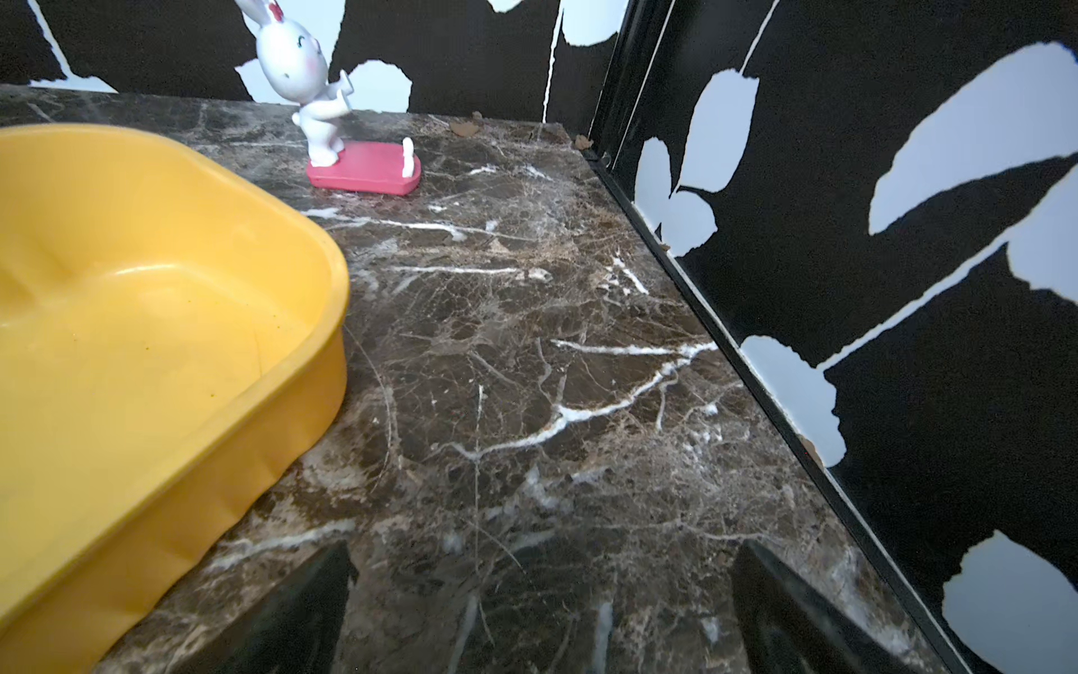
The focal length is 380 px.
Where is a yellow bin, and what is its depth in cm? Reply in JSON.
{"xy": [174, 288], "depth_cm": 19.4}
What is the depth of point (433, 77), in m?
0.36
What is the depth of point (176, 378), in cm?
16.7
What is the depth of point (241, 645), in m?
0.06
